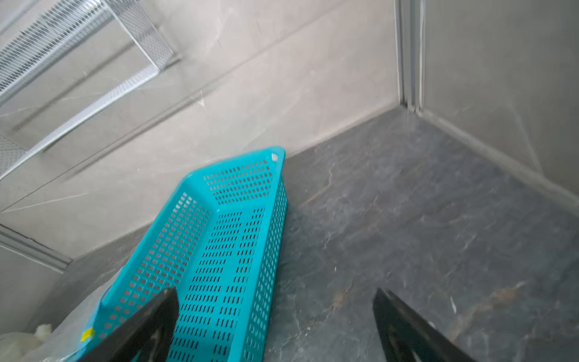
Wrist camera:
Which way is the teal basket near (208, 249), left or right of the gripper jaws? For the teal basket near (208, 249), it's left.
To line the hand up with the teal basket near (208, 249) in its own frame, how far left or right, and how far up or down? Move the gripper 150 mm to the left and 217 mm down.
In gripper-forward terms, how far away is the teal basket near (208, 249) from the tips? Approx. 252 mm.
